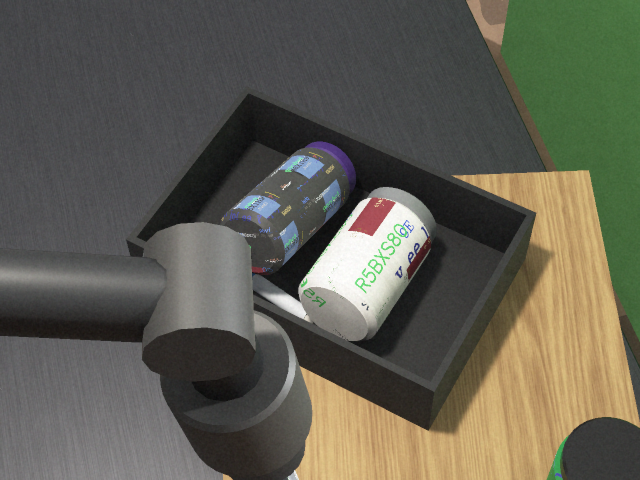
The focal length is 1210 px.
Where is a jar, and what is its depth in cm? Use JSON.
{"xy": [368, 264], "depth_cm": 102.7}
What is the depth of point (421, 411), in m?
1.01
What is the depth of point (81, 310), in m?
0.55
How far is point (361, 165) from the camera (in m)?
1.14
